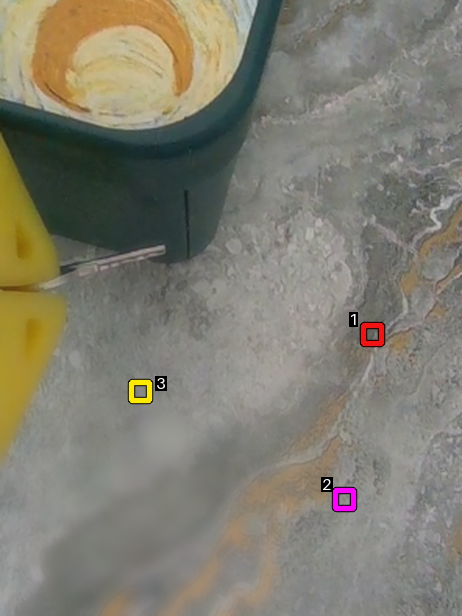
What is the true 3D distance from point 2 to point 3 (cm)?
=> Looks like 5.4 centimeters.
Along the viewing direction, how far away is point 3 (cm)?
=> Looks like 14.3 centimeters.
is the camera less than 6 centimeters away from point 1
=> no
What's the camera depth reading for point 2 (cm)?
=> 14.3 centimeters or so.
